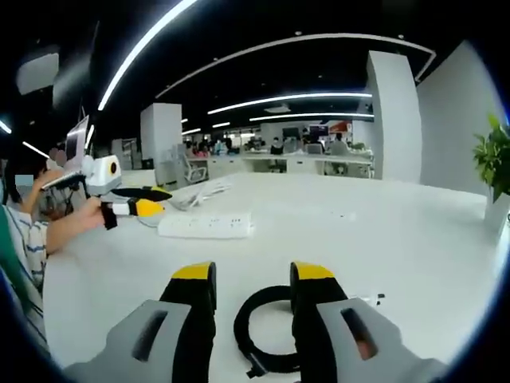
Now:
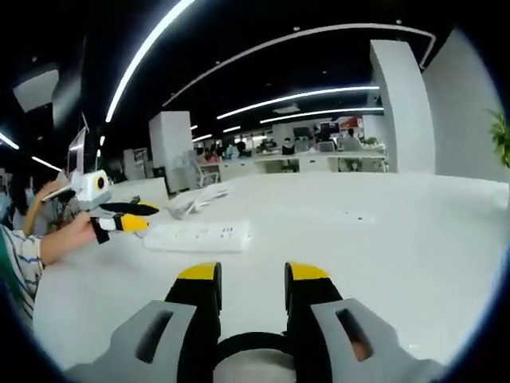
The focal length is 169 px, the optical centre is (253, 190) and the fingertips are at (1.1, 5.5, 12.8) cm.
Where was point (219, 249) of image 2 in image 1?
[229, 236]
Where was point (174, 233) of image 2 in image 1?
[188, 222]
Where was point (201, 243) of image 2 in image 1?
[213, 231]
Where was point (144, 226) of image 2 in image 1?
[160, 210]
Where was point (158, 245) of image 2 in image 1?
[171, 233]
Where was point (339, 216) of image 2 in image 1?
[328, 216]
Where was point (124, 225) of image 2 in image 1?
[139, 210]
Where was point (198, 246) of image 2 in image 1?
[210, 233]
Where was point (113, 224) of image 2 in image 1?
[127, 209]
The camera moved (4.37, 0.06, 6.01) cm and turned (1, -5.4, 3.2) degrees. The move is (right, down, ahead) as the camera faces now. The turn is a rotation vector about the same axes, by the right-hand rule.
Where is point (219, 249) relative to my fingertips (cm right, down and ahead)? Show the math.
Same point in image 1: (229, 236)
Lens distortion: small
With the camera's turn undone = (229, 236) rotated by (-1, 5.4, -3.2) degrees = (248, 240)
Parallax in x = 248 - 219 = 29 px
Pixels from centre = 248 - 253 = -5 px
Depth = (focal length · move right - pixels from centre · move ahead) / parallax = (169 · 4.37 - (-5) · 6.01) / 29 = (738.53 - (-30.05)) / 29 = 768.58 / 29 = 26.5 cm
Right of the camera ≈ -5.6 cm
Down from the camera ≈ 9.7 cm
From the fingertips = (right, down, depth) - fingertips = (-5.6, 9.7, 26.5) - (1.1, 5.5, 12.8) = (-6.7, 4.2, 13.7) cm
Between the fingers? no
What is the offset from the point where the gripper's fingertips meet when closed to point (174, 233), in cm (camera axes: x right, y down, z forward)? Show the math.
Same point in image 1: (188, 222)
Lens distortion: too large to triangulate
Depth by eye ≈ 28.0 cm
Right of the camera ≈ -14.4 cm
Down from the camera ≈ 7.8 cm
From the fingertips = (right, down, depth) - fingertips = (-14.4, 7.8, 28.0) - (1.1, 5.5, 12.8) = (-15.5, 2.3, 15.2) cm
Between the fingers? no
